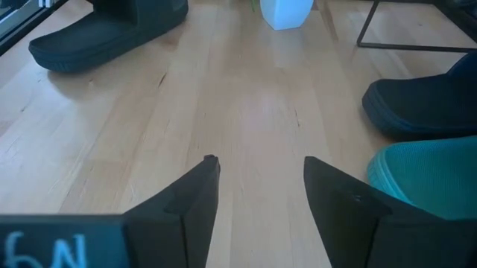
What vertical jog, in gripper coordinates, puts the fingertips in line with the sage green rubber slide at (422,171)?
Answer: 44 mm down
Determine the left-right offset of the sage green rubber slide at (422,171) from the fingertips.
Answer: 143 mm to the right
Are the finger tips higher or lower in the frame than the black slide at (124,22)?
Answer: lower
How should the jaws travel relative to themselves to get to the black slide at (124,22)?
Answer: 165 mm to the left, 82 mm up and 261 mm forward
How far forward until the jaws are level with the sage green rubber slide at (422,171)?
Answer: 79 mm
